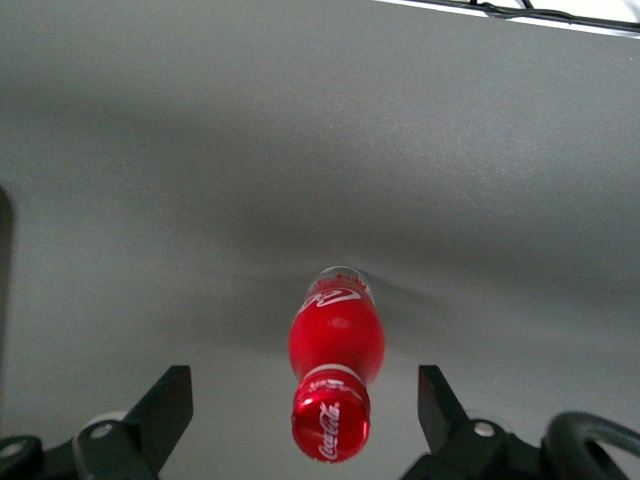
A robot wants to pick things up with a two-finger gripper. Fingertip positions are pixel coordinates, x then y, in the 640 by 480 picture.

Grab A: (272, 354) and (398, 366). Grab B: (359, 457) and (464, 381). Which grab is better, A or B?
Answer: A

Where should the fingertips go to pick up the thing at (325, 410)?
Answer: [[272, 381], [393, 389]]

